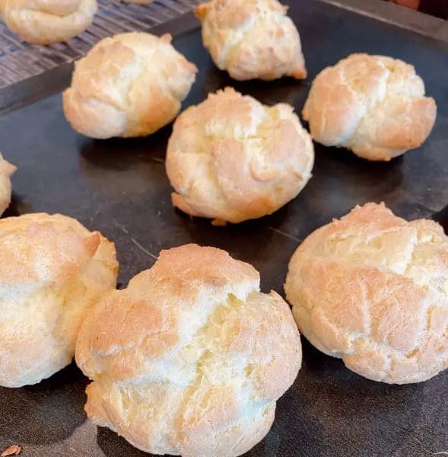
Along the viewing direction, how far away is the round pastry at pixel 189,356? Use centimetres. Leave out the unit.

24.5

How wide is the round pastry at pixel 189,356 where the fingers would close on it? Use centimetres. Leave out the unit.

6.7

